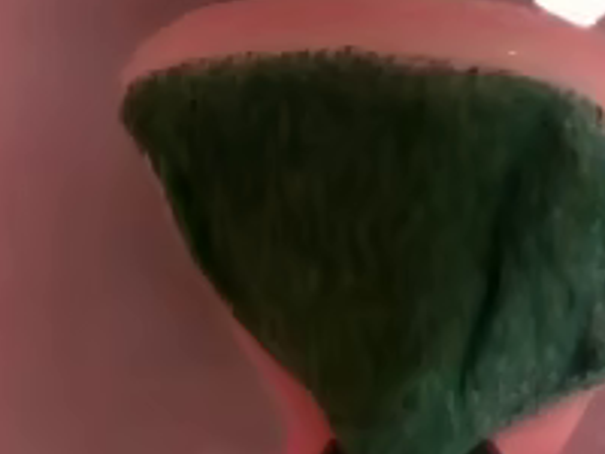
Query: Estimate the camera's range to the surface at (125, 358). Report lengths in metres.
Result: Close to 0.17 metres.
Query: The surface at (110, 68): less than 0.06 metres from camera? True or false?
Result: False.
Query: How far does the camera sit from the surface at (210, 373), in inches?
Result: Estimated at 7 inches.
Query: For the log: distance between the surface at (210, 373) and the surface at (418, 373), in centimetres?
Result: I'd say 9 centimetres.
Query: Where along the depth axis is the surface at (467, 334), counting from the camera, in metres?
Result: Maybe 0.08 metres.
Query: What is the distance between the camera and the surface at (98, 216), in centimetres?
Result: Approximately 16 centimetres.
